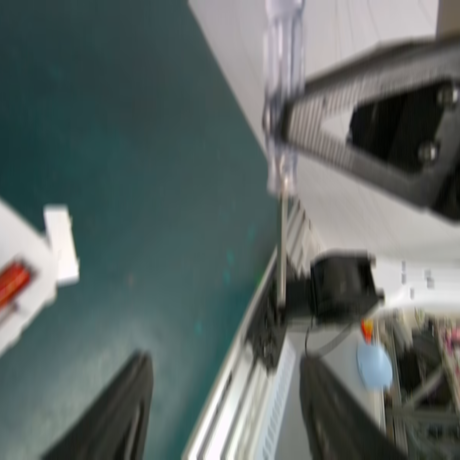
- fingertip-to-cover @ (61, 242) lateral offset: 13.1 centimeters to the left
